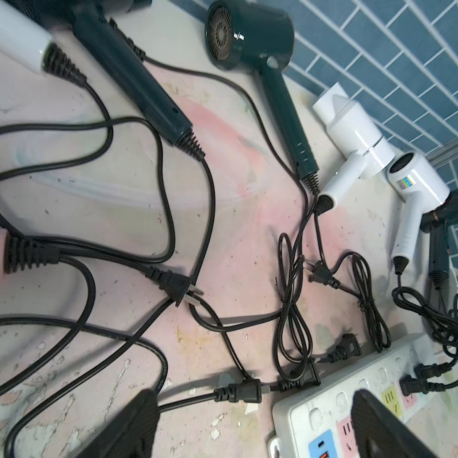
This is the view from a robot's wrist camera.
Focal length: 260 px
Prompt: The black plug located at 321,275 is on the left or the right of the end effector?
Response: Right.

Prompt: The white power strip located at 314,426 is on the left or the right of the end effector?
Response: Right.

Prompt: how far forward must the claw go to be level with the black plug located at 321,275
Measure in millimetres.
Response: About 215 millimetres.

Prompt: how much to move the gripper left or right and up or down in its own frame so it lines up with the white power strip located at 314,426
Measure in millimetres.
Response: 55 millimetres to the right / 164 millimetres down.

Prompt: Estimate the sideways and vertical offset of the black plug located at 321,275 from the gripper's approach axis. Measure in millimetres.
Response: 85 millimetres to the right / 94 millimetres down.

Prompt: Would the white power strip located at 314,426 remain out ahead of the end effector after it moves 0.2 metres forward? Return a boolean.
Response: False

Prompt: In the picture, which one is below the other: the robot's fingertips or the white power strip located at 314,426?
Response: The white power strip located at 314,426.

